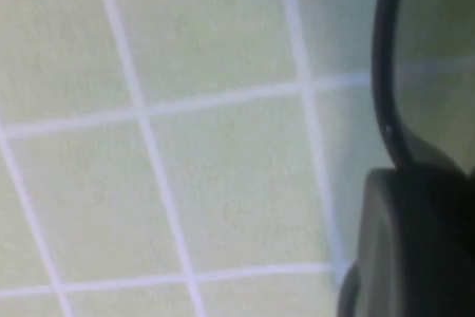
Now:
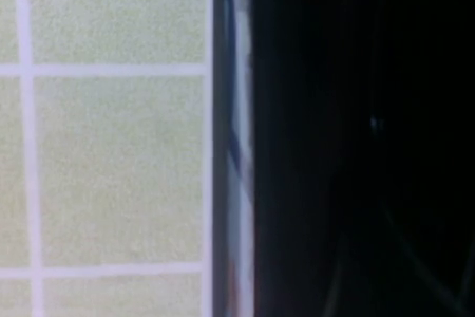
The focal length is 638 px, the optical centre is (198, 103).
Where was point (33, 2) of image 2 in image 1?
out of view
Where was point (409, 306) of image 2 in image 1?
on the gripper
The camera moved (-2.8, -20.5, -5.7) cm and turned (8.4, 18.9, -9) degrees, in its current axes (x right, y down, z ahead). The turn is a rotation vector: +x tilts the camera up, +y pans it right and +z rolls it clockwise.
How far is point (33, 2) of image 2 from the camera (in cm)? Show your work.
Same point in image 1: out of view, so can't triangulate
Depth ≈ 13.2 cm
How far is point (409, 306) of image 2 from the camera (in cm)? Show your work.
Same point in image 1: it moves with the camera, so can't triangulate
Depth ≈ 7.1 cm
